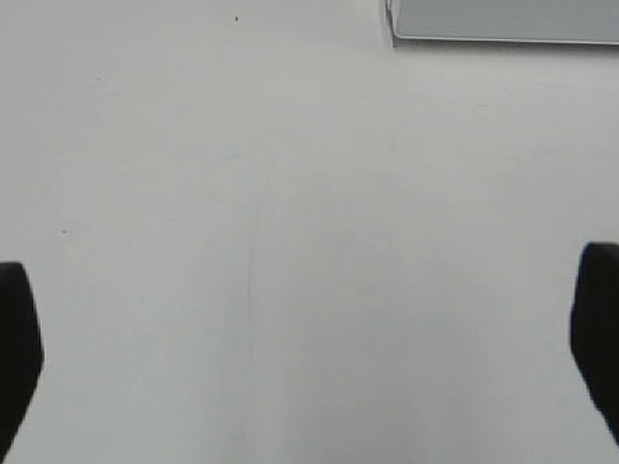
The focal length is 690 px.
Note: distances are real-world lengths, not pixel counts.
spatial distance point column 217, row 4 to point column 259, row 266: 9.8 in.
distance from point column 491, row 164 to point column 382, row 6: 7.0 in.
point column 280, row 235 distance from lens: 17.0 in.
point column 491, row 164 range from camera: 18.5 in.
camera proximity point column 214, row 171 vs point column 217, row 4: Point column 214, row 171.
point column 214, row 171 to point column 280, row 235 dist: 2.7 in.
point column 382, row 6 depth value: 22.0 in.
